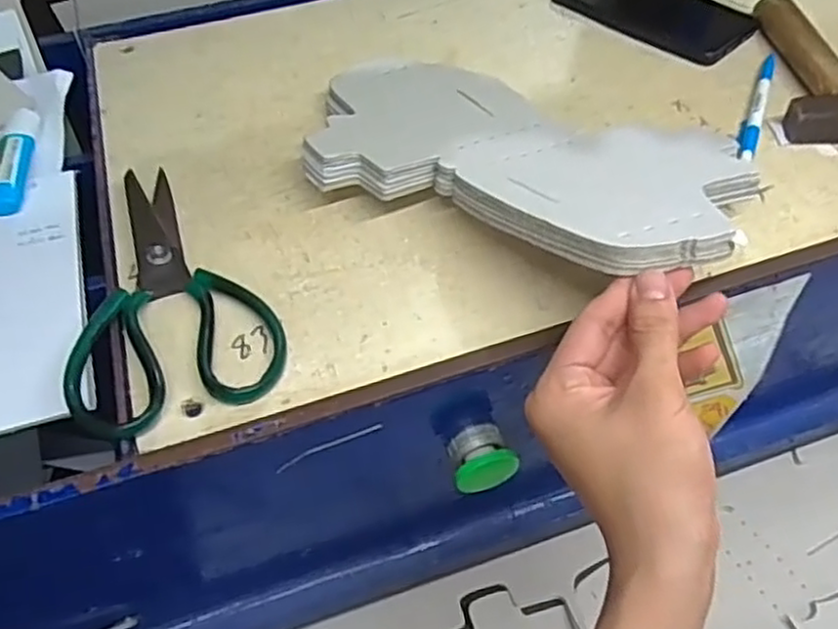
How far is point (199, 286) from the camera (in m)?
0.423
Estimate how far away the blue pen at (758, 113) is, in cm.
51.9
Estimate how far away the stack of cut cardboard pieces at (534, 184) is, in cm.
44.7
